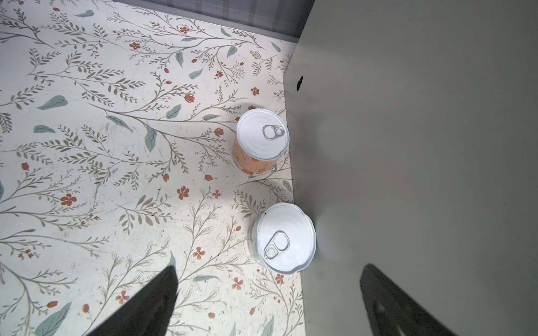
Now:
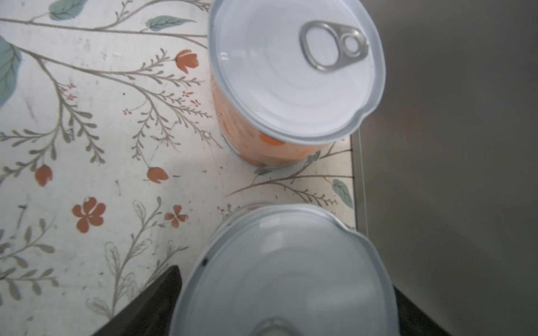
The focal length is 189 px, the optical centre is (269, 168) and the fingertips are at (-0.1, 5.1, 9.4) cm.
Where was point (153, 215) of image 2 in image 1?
[207, 193]
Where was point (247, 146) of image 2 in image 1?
[246, 164]
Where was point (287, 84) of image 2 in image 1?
[259, 144]
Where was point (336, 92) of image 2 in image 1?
[274, 145]
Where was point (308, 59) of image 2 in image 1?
[265, 136]
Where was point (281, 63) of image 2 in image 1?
[257, 138]
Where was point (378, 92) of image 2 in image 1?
[287, 144]
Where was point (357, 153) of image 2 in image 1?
[293, 169]
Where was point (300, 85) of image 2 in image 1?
[262, 143]
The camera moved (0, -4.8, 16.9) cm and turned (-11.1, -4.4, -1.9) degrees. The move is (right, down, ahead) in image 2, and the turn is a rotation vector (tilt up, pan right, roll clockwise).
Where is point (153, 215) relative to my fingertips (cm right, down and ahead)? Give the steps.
Match in image 1: (207, 193)
Lens distortion: small
Without the rotation = (207, 193) rotated by (11.1, 4.4, 1.9) degrees = (223, 154)
Shift in x = 223 - 153 = 70 px
Pixels from centre = 223 - 269 = -46 px
Depth = (focal length * move right - pixels from centre * move ahead) / shift = (189 * 0 - (-46) * 16.9) / 70 = (0 - (-777.4)) / 70 = 777.4 / 70 = 11.1 cm
Right of the camera ≈ -6.8 cm
Down from the camera ≈ 2.6 cm
Offset = (right, down, depth) - fingertips = (-6.8, 2.6, 11.1) - (-0.1, 5.1, 9.4) = (-6.7, -2.5, 1.7) cm
If I closed now, would that point be between the fingertips? no
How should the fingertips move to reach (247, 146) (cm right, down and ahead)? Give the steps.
Match in image 1: (246, 164)
Lens distortion: small
Without the rotation = (246, 164) rotated by (11.1, 4.4, 1.9) degrees = (261, 126)
Shift in y = 126 - 146 = -20 px
Pixels from centre = 126 - 168 = -42 px
Depth = (focal length * move down - pixels from centre * move ahead) / shift = (189 * (-4.8) - (-42) * 16.9) / (-20) = (-907.2 - (-709.8)) / (-20) = -197.4 / (-20) = 9.9 cm
Right of the camera ≈ -1.2 cm
Down from the camera ≈ -1.0 cm
Offset = (right, down, depth) - fingertips = (-1.2, -1.0, 9.9) - (-0.1, 5.1, 9.4) = (-1.1, -6.1, 0.5) cm
If I closed now, would that point be between the fingertips? no
